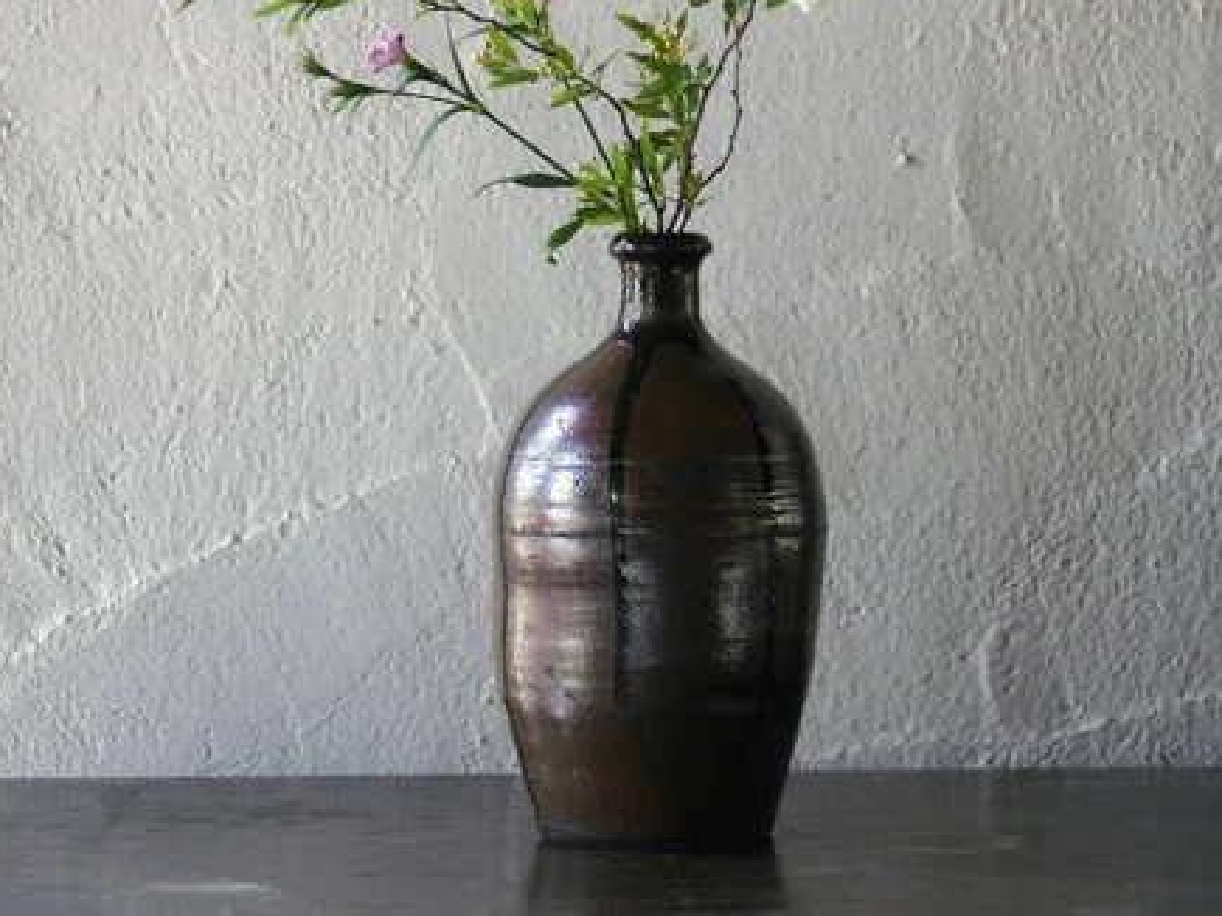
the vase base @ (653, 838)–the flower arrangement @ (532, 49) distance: 0.4 metres
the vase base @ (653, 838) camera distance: 1.4 metres
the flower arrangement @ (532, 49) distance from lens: 1.5 metres
